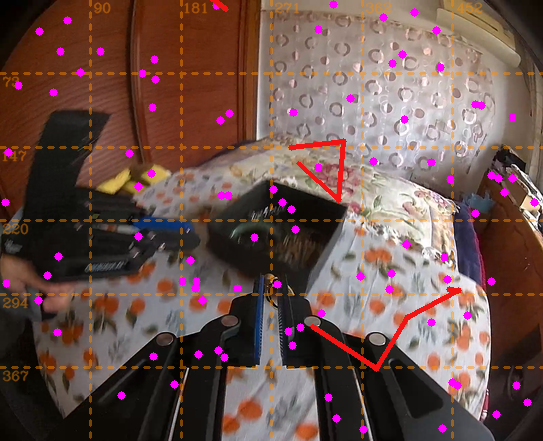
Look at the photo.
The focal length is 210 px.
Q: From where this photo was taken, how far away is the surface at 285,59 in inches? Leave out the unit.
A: 63.1
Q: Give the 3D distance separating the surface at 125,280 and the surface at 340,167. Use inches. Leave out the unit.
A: 46.6
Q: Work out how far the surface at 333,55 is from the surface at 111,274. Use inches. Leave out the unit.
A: 86.1
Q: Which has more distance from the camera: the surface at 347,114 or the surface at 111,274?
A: surface at 347,114
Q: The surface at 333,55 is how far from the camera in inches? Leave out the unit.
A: 53.9
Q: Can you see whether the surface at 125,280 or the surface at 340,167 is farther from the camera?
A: surface at 340,167
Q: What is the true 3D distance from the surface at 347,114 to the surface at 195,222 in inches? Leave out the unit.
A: 76.0
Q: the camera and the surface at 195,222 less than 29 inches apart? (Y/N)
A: Y.
